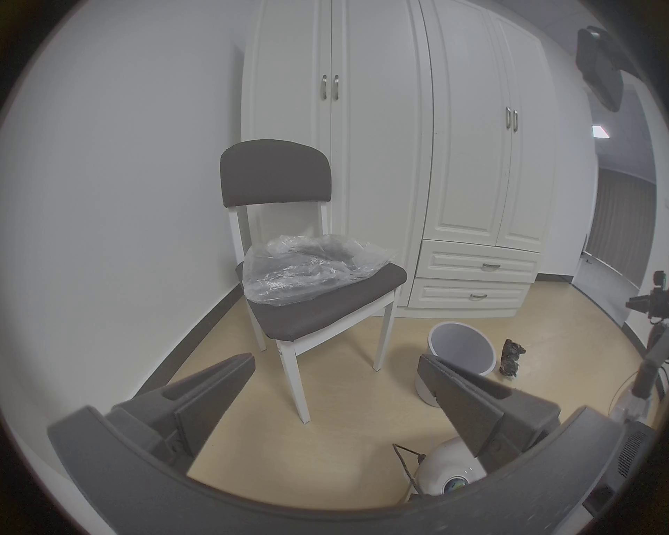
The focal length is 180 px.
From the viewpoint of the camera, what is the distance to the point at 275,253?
485 millimetres

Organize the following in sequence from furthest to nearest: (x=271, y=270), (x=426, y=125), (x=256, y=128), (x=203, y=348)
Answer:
(x=203, y=348) → (x=256, y=128) → (x=426, y=125) → (x=271, y=270)

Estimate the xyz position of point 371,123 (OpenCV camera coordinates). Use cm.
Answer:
(14.1, -54.9, 56.6)

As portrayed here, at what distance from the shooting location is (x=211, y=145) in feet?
2.28

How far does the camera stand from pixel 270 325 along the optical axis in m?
0.27

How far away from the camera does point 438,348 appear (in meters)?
0.58

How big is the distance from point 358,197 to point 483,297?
860 mm

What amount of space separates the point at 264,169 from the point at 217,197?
1.766 feet

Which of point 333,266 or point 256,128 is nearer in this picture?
point 333,266

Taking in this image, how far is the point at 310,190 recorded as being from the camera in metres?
0.61

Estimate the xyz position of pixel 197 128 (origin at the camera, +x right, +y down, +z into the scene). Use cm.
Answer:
(-63.4, -64.5, 57.2)

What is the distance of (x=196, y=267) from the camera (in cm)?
72.6

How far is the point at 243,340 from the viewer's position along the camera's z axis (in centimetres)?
77.5

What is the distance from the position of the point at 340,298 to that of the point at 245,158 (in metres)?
0.48

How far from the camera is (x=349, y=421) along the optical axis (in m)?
0.47

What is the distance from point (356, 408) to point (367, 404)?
3.9cm

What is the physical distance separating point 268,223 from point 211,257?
0.37m

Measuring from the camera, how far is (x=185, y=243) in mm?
649

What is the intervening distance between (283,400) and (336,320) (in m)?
0.46

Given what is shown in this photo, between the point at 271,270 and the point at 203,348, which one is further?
the point at 203,348

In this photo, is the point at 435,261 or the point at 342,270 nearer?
the point at 342,270

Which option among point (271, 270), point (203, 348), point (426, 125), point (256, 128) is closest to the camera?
point (271, 270)

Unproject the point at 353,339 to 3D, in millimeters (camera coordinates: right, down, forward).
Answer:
(89, 334, 811)
